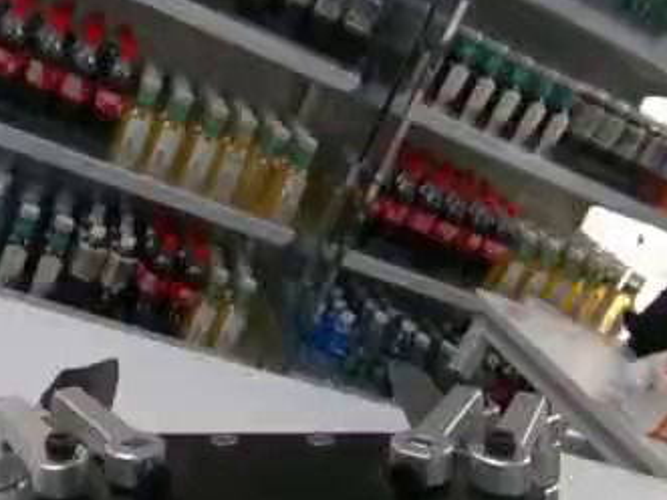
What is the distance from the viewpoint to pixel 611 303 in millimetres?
1831

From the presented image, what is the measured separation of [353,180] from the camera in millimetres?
1348

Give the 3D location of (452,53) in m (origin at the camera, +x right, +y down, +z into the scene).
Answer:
(0.255, -0.434, 1.503)

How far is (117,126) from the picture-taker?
1.290 m

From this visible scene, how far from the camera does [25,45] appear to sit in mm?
1165

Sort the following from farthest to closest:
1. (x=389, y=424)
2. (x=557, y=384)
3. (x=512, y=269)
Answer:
(x=512, y=269) > (x=557, y=384) > (x=389, y=424)

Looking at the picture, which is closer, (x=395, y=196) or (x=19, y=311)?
(x=19, y=311)

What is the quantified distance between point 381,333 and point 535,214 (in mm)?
724

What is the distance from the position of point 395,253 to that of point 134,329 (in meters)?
0.640

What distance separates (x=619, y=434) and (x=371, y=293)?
2.398ft

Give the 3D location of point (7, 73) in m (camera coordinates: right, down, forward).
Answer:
(-0.613, -0.332, 1.154)

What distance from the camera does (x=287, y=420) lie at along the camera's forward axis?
0.620m

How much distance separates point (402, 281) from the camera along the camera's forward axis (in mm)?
1570

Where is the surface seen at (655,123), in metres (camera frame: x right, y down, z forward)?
(0.766, -0.309, 1.739)

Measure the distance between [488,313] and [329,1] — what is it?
2.361 ft

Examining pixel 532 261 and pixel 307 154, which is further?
pixel 532 261

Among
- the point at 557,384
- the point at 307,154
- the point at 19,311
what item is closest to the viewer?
the point at 19,311

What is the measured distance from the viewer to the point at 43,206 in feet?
4.408

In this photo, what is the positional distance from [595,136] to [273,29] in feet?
2.724

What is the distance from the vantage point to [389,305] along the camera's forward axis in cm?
172.8

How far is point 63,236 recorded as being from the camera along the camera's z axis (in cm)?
129.6

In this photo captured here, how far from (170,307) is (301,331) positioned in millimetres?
289
